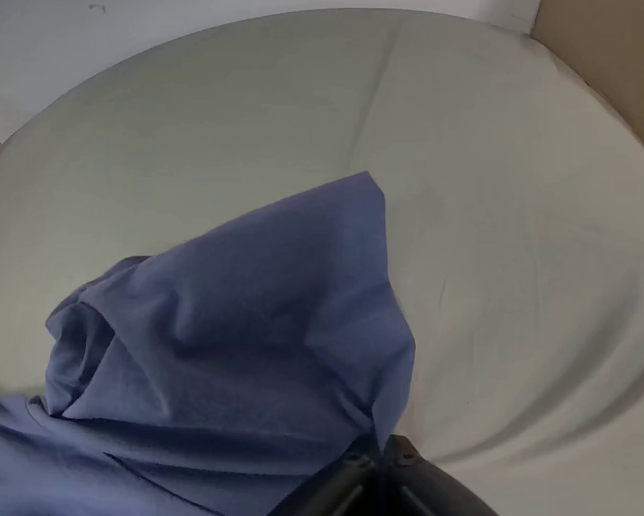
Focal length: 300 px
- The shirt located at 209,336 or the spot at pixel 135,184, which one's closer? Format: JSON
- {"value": "shirt located at 209,336"}
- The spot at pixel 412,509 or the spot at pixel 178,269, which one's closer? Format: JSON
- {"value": "spot at pixel 412,509"}
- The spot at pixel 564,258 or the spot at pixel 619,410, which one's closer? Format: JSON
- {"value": "spot at pixel 619,410"}
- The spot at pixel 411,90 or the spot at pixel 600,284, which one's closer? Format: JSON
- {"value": "spot at pixel 600,284"}
